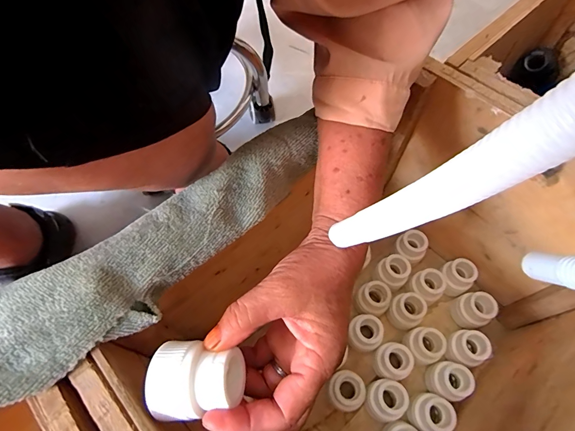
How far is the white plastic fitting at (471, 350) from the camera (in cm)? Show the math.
Opposite edges: (447, 348), (492, 348)
Physical span ≈ 5.7 cm
Span in pixels = 492 − 447 = 45 px
Focal length ≈ 340 px
Depth = focal length × physical span / span in pixels = 340 × 5.7 / 45 = 43.1 cm
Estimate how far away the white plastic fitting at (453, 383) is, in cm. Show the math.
Opposite edges: (425, 381), (475, 381)
Physical span ≈ 6.0 cm
Span in pixels = 475 − 425 = 50 px
Depth = focal length × physical span / span in pixels = 340 × 6.0 / 50 = 40.8 cm
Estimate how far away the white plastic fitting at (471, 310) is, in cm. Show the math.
Opposite edges: (450, 310), (498, 310)
Physical span ≈ 6.4 cm
Span in pixels = 498 − 450 = 48 px
Depth = focal length × physical span / span in pixels = 340 × 6.4 / 48 = 45.3 cm
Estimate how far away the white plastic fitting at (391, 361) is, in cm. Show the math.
Opposite edges: (373, 361), (414, 361)
Physical span ≈ 5.0 cm
Span in pixels = 414 − 373 = 41 px
Depth = focal length × physical span / span in pixels = 340 × 5.0 / 41 = 41.5 cm
